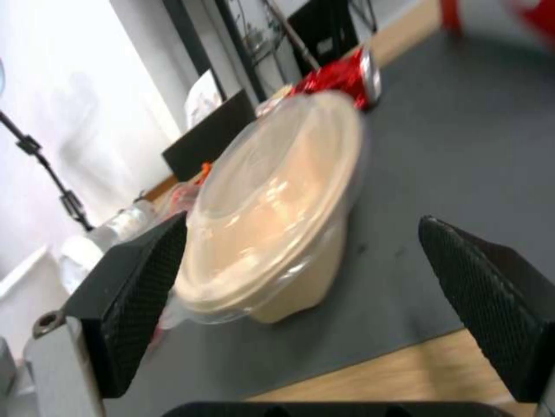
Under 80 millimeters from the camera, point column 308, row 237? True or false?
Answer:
false
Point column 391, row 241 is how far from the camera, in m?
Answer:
~0.207 meters
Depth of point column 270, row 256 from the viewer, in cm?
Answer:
~15.5 centimeters
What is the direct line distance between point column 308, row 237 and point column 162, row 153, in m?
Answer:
~0.678 meters
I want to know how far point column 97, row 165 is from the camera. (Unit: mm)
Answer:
~904 millimeters
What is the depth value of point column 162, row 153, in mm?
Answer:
~737 millimeters
